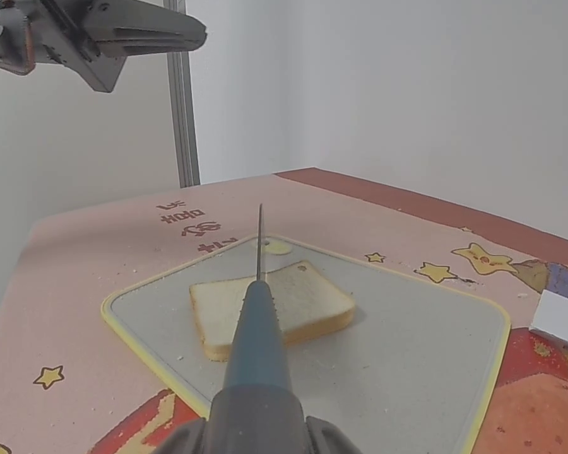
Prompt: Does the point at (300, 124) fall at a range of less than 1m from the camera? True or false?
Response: true

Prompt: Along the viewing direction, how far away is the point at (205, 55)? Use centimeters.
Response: 116.8cm

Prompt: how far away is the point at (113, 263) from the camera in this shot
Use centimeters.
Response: 31.2cm

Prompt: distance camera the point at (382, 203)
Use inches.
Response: 19.2in

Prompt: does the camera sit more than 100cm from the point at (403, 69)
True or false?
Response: false

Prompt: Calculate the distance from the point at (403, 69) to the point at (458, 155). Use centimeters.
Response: 17.4cm

